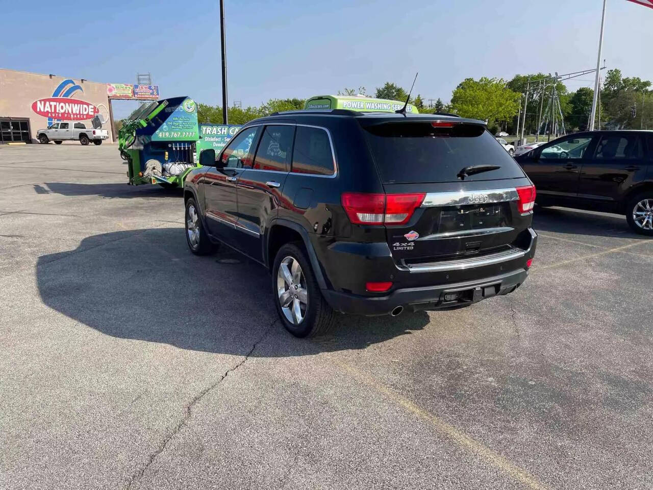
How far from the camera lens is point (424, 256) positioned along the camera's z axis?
142 inches

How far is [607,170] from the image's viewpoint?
8.82 metres

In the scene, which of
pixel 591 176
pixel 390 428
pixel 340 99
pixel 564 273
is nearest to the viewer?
pixel 390 428

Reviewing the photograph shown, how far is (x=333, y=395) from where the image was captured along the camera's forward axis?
132 inches

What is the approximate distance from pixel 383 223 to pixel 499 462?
159cm

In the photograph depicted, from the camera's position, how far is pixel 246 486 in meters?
2.52

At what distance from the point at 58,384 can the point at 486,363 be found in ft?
10.0

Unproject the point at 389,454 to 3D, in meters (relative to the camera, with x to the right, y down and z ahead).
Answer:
(0.34, 1.14, 2.77)

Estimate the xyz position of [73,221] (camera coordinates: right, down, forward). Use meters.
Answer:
(-4.54, -0.42, 9.12)

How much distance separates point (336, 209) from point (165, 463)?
6.21 feet

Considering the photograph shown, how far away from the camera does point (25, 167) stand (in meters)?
20.9

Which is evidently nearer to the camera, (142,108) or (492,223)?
(492,223)

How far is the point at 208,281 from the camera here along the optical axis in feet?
18.8

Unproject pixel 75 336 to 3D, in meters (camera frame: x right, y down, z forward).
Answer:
(-2.08, 0.75, 4.22)

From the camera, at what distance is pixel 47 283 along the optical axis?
5.60 metres

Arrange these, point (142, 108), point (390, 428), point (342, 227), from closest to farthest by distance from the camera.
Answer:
1. point (390, 428)
2. point (342, 227)
3. point (142, 108)

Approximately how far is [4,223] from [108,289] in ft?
16.0

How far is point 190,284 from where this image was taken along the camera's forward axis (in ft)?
18.4

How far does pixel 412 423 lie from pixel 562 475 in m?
0.83

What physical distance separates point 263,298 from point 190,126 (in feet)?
27.8

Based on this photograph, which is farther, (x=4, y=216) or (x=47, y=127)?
(x=47, y=127)

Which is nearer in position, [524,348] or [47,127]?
[524,348]

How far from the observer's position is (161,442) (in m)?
2.85
